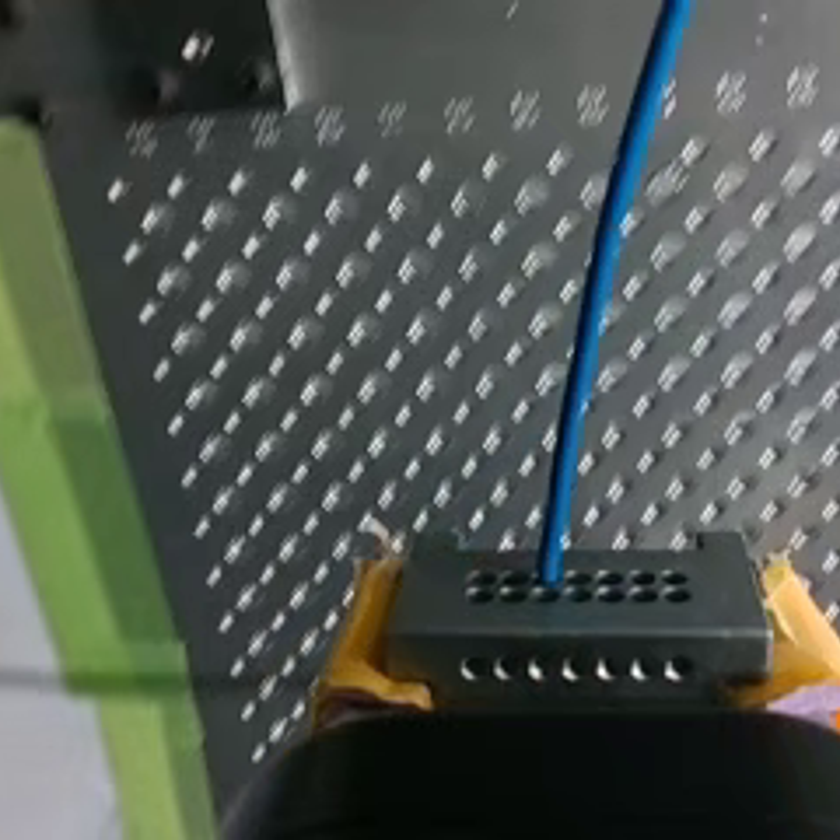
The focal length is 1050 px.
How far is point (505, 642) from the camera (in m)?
0.111
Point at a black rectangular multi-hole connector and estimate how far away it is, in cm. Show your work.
Pixel: (645, 635)
Endpoints: (390, 619), (764, 619)
Size in pixels = 764 - 390 = 374 px
Physical size: about 4.0 cm
Distance from the camera = focal length * physical size / size in pixels = 1050 * 4.0 / 374 = 11.2 cm
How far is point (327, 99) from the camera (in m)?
0.315
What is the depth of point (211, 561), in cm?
38.3
